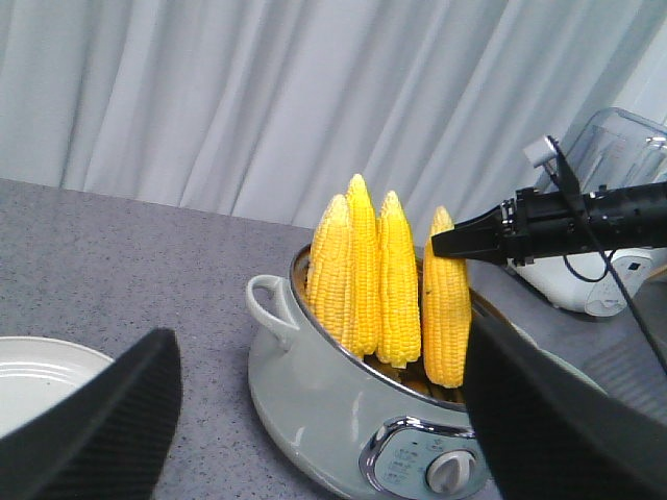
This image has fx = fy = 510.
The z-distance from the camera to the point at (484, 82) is 0.844 m.
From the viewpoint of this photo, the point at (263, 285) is 0.446 m away.
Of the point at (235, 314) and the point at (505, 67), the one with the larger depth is the point at (505, 67).
